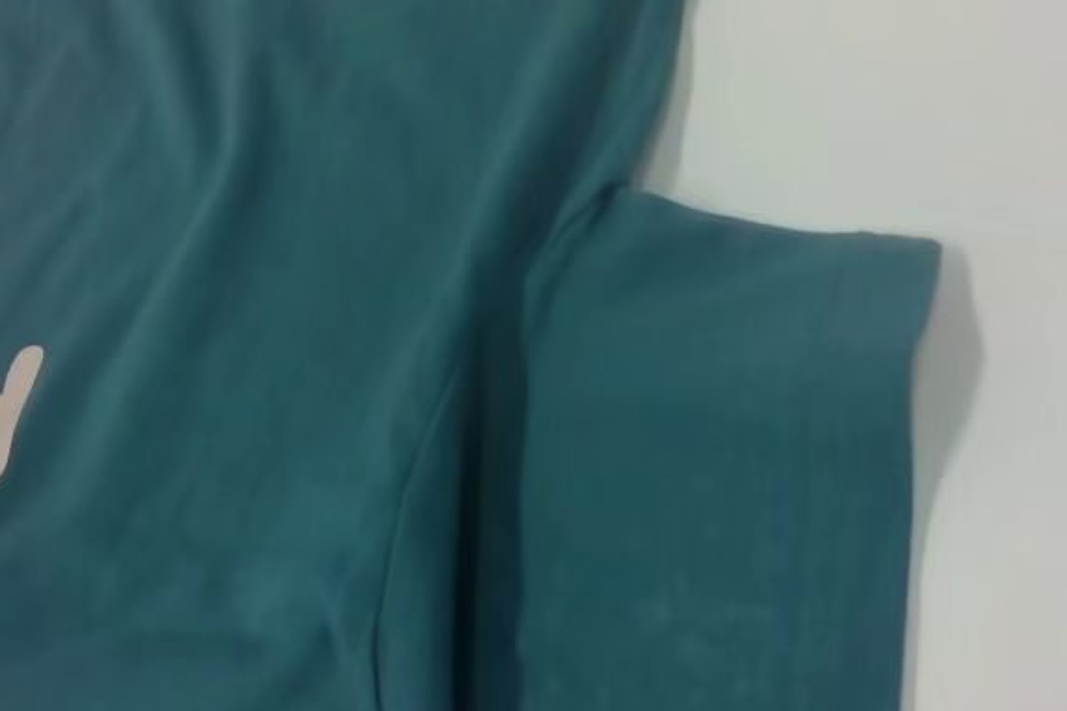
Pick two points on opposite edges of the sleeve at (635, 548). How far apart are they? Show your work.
Actual size ~ 8.7 cm
Edges: (486, 535), (908, 572)
Apparent size = sqrt((908 - 486)**2 + (572 - 535)**2) = 424 px
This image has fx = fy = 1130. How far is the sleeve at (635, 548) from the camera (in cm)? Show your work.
Depth = focal length * actual size / apparent size = 1130 * 8.7 / 424 = 23.2 cm
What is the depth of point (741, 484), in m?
0.239
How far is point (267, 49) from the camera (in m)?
0.350
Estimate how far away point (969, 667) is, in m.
0.212
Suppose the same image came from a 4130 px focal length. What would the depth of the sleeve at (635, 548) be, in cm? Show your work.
Depth = focal length * actual size / apparent size = 4130 * 8.7 / 424 = 84.7 cm
